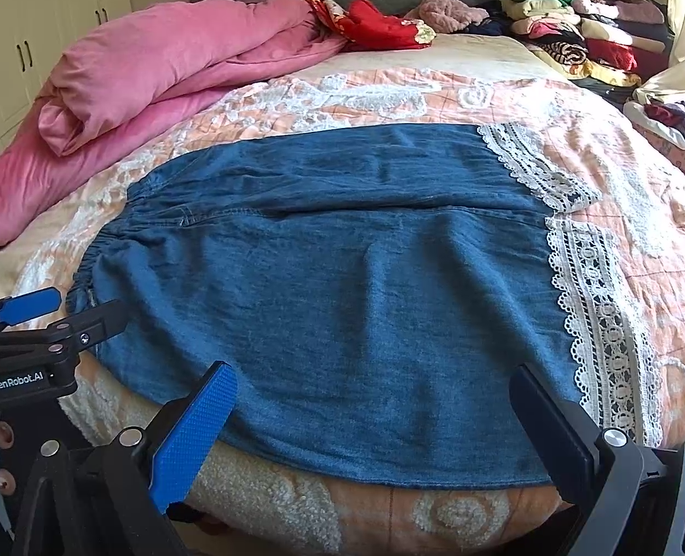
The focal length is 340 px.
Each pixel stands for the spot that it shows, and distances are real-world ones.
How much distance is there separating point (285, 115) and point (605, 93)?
1610 millimetres

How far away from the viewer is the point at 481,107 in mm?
459

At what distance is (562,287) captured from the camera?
20.3cm

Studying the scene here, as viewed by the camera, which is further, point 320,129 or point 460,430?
point 320,129

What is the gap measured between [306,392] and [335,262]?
0.10 metres

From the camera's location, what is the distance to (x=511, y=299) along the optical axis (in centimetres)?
20.0

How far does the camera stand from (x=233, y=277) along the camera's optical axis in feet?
0.82

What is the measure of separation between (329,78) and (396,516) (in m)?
0.69

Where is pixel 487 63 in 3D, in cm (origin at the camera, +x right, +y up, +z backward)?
(39.7, 61.5, -74.8)

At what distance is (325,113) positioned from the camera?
0.46 meters

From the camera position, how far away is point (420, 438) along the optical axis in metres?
0.17

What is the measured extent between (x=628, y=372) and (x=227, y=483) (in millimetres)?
273

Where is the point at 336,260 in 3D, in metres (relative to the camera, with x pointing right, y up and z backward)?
(-0.004, 0.013, -0.246)

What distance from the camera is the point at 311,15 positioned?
38.19 inches

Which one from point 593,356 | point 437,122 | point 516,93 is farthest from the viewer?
point 516,93

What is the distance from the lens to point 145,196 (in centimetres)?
36.0

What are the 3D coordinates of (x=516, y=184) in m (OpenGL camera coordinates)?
(0.170, 0.093, -0.292)

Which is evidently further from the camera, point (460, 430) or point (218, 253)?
point (218, 253)

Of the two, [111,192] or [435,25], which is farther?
[435,25]

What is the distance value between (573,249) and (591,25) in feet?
5.57

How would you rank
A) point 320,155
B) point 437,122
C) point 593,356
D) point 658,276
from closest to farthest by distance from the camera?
point 593,356, point 658,276, point 320,155, point 437,122

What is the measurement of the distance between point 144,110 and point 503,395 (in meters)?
0.78

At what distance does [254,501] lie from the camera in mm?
183
